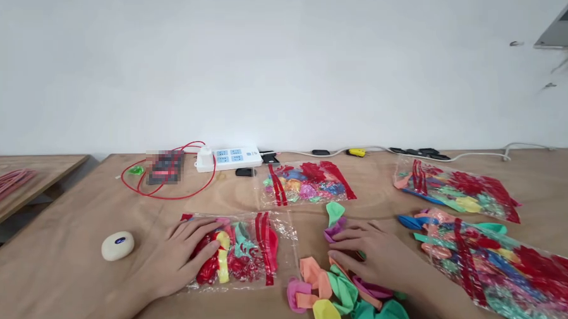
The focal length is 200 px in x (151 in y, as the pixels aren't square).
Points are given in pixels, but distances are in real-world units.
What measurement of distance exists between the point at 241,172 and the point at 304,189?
182mm

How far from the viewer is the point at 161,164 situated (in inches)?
22.74

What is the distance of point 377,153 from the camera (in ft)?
2.36

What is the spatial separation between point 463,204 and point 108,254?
752mm

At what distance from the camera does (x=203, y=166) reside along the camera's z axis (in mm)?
558

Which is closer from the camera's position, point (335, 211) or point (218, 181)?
point (335, 211)

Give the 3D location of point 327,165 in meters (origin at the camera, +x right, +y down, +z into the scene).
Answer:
(0.119, 0.019, 0.593)

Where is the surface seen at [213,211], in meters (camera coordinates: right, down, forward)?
(-0.163, 0.153, 0.470)

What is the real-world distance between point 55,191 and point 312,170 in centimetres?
98.1

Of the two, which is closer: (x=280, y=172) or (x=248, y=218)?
(x=248, y=218)

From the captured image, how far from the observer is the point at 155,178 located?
53.7 cm

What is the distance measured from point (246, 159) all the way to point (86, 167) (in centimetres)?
60.8

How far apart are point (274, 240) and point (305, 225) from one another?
0.264ft

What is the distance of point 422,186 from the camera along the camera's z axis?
0.56m

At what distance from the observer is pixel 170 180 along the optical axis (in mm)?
560

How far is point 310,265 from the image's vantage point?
398 millimetres

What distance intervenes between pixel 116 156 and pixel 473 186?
1004mm

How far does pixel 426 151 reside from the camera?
2.512ft

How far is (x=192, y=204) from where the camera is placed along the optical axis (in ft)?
1.59

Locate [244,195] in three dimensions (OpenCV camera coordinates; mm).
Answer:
(-99, 116, 513)
